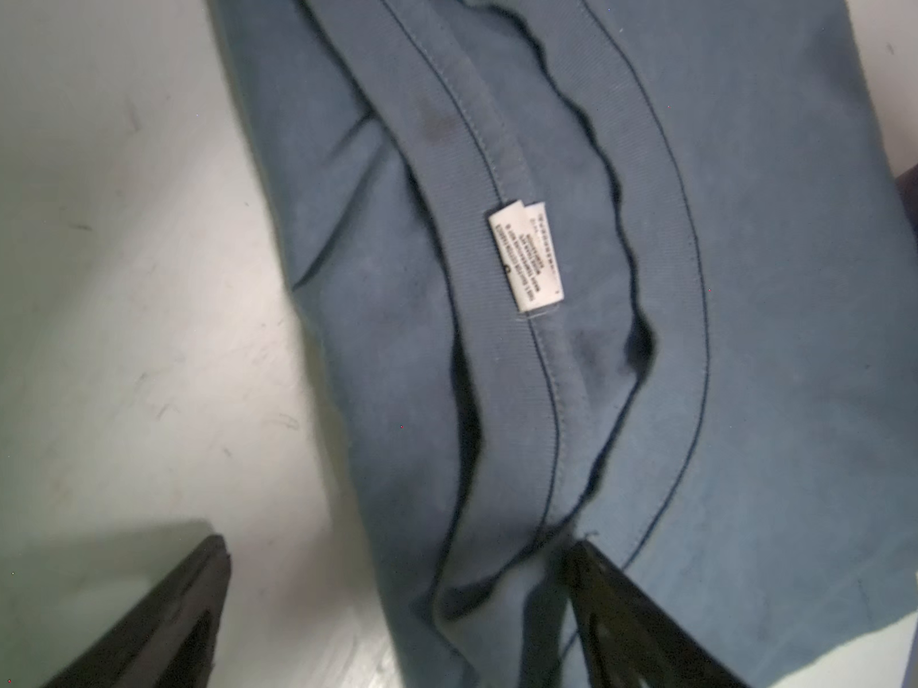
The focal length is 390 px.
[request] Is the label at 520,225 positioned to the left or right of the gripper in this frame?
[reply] Right.
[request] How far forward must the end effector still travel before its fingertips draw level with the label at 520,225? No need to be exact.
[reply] 4 centimeters from the fingertips.
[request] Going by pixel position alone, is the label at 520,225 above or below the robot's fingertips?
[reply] In the picture, the label at 520,225 is above the robot's fingertips.
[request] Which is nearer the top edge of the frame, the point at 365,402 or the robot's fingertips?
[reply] The point at 365,402 is closer to the top edge than the robot's fingertips.
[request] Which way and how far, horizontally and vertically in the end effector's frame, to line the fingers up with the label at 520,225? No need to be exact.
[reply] Go 3 centimeters to the right and 7 centimeters up.
